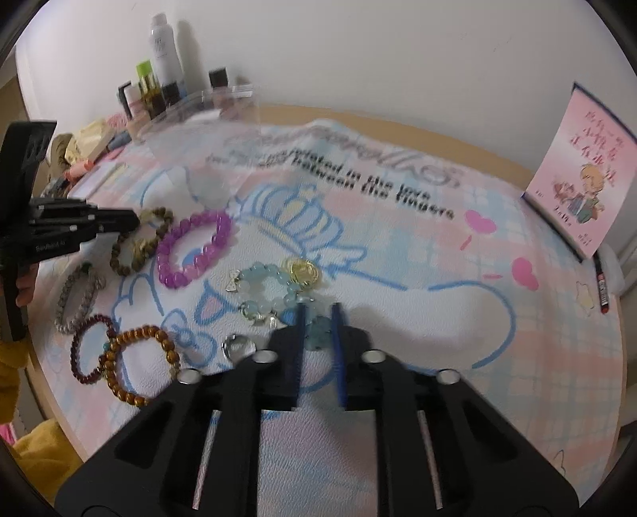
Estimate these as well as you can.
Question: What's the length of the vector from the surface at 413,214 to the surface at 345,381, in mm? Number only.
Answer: 148

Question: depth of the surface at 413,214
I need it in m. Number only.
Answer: 0.183

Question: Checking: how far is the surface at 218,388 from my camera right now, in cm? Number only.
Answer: 6.7

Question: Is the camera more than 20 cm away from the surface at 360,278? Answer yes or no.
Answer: no

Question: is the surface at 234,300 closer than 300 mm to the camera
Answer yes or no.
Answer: yes

